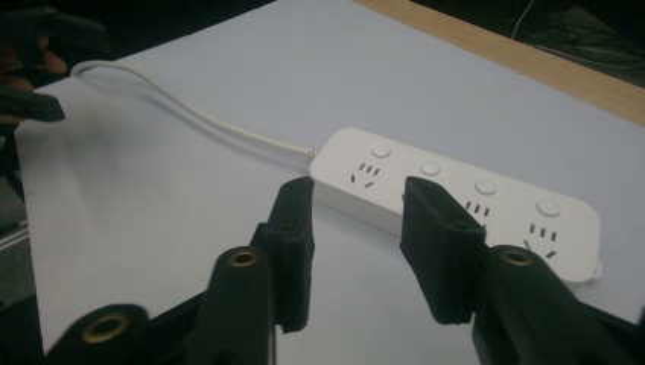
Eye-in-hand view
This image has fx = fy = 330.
Estimate, in the real 3D scene, the distance from the point at column 530, row 231 to the power strip at column 487, row 206. (in cm)
Answer: 3.0
What distance separates the point at column 562, row 245 from the point at column 621, row 90? (in cm)
Answer: 27.7
Depth of the power strip at column 487, row 206 from the viewer? (in cm)
Answer: 22.8
Can you tell how far the point at column 587, row 277 is from the camera? (in cm)
Answer: 19.2
Which sits closer to the camera, the point at column 530, row 231 or the point at column 493, row 303, in this frame?
Answer: point at column 493, row 303
